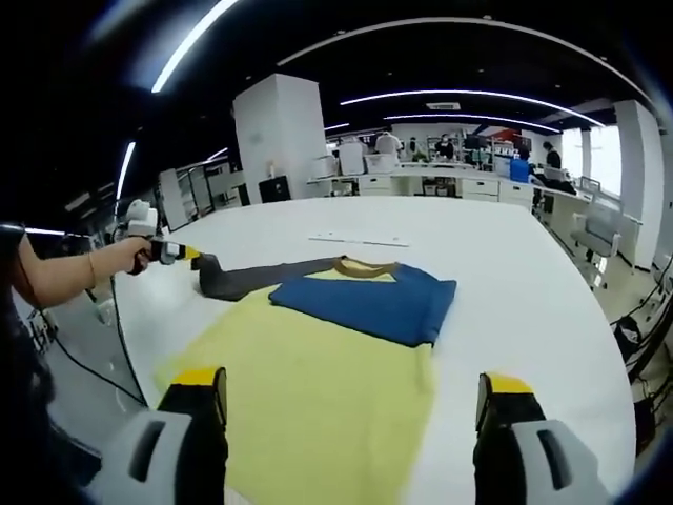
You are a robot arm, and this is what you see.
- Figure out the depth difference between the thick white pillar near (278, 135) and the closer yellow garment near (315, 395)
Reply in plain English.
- The extra depth of the thick white pillar near (278, 135) over the yellow garment near (315, 395) is 2.408 metres.
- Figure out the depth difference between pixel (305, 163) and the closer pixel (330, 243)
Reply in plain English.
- The extra depth of pixel (305, 163) over pixel (330, 243) is 2.441 metres.
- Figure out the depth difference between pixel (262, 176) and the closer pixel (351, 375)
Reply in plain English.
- The extra depth of pixel (262, 176) over pixel (351, 375) is 2.775 metres.
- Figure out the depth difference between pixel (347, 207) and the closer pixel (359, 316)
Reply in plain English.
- The extra depth of pixel (347, 207) over pixel (359, 316) is 0.592 metres.
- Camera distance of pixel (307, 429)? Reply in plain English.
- The range from the camera to pixel (307, 429) is 0.171 metres.
